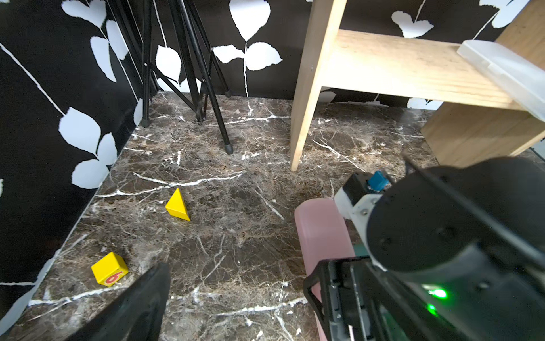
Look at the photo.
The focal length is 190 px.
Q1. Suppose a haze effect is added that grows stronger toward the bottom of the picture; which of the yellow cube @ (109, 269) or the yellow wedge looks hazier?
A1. the yellow cube

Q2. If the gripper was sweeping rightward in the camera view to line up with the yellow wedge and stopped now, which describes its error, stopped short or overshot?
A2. overshot

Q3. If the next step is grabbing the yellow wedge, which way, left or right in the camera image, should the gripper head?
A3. left

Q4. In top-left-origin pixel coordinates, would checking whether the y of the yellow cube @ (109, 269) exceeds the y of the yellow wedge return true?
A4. yes

